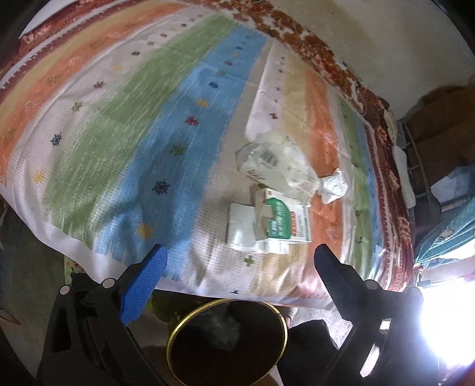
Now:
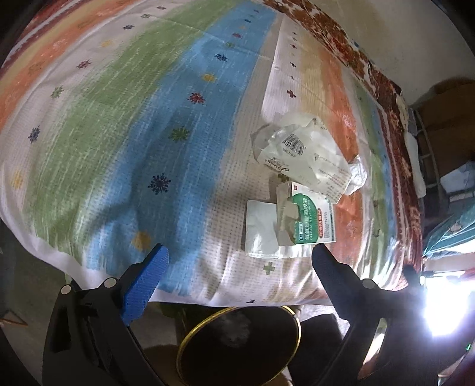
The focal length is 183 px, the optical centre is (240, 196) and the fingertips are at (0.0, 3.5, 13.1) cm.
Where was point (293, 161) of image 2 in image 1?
[269, 172]
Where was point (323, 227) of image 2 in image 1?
[297, 227]
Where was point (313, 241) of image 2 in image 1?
[286, 237]
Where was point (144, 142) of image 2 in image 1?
[150, 154]
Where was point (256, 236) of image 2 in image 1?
[236, 231]
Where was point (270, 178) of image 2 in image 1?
[251, 186]
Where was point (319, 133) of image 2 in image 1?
[291, 148]
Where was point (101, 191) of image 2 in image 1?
[114, 190]
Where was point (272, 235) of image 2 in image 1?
[250, 231]
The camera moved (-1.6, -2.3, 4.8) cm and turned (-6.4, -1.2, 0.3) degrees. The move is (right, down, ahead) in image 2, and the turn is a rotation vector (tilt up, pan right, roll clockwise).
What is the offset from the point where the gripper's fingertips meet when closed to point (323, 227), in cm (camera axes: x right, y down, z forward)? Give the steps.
Same point in image 1: (297, 227)
Lens distortion: too large to triangulate
Depth ≈ 21.4 cm
Right of the camera ≈ 10.6 cm
Down from the camera ≈ 4.0 cm
From the fingertips = (right, down, depth) − fingertips = (10.6, 4.0, 21.4) − (0.0, 3.5, 13.1) = (10.6, 0.5, 8.3) cm
Would closing now pinch that exact spot? no
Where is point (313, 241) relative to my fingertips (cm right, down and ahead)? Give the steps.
Same point in image 1: (286, 237)
Lens distortion: small
Corrected for the turn = (286, 237) rotated by (6.4, 1.2, -0.3) degrees = (289, 216)
Parallax in y = 216 − 241 = -25 px
Pixels from centre = 216 − 196 = 20 px
Depth = (focal length × move down − pixels from centre × move ahead) ÷ parallax = (183 × (-2.3) − 20 × 4.8) ÷ (-25) = (-420.9 − 96) ÷ (-25) = -516.9 ÷ (-25) = 20.7 cm
Right of the camera ≈ 9.0 cm
Down from the camera ≈ 5.5 cm
From the fingertips = (right, down, depth) − fingertips = (9.0, 5.5, 20.7) − (0.0, 3.5, 13.1) = (9.0, 2.0, 7.6) cm
Would closing now pinch that exact spot? no
